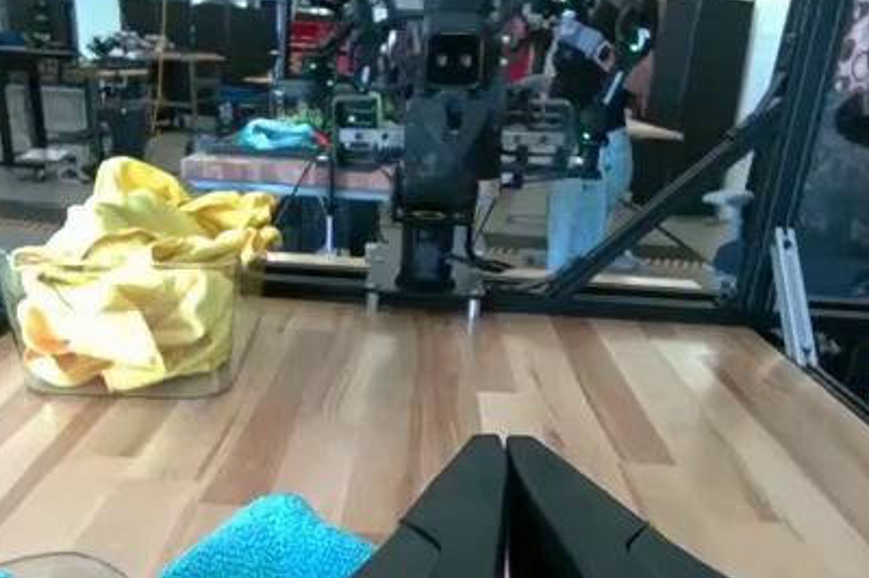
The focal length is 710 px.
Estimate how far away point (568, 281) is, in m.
0.765
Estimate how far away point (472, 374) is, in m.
0.607
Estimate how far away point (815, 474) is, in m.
0.488
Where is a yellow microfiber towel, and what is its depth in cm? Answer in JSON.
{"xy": [124, 309], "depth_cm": 48.8}
